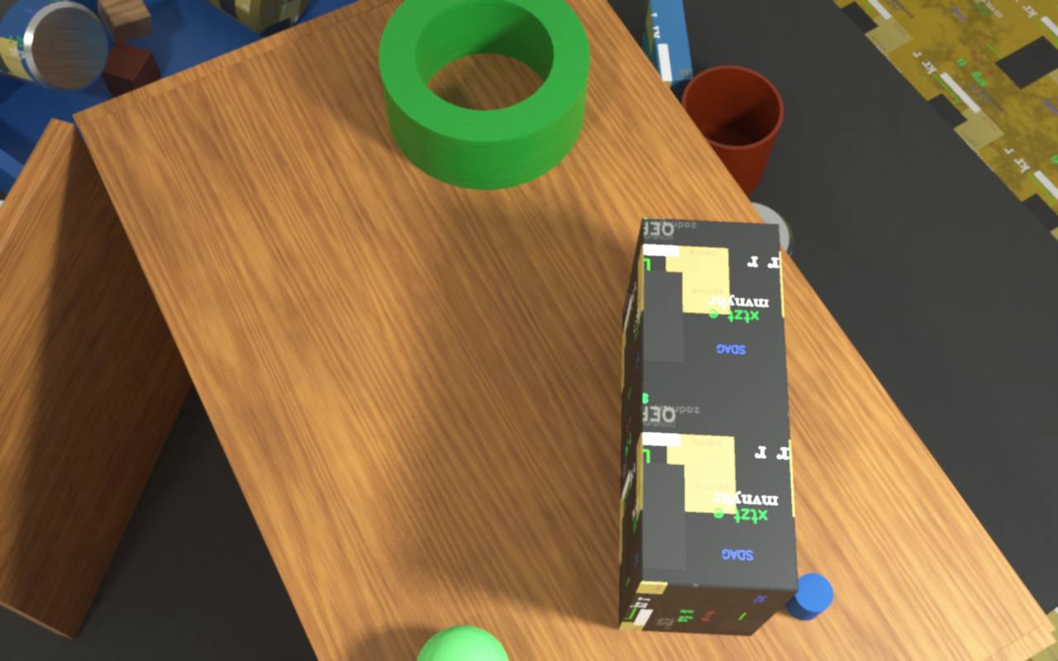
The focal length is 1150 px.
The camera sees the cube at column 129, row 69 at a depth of one hundred three centimetres.
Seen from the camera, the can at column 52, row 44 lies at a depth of ninety-three centimetres.
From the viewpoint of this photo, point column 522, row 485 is fifty-seven centimetres away.
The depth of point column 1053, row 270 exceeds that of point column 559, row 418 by forty-one centimetres.
